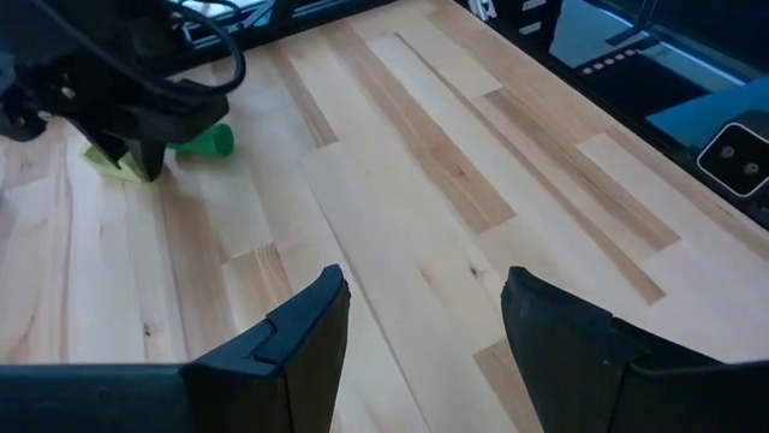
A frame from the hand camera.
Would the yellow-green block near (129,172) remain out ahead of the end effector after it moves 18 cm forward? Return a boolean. True
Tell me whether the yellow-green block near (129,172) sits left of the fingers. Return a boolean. True
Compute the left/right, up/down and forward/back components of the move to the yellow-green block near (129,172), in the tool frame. Left by 24.4 cm; down by 2.2 cm; forward by 24.3 cm
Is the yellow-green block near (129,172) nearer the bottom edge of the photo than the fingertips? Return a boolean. False
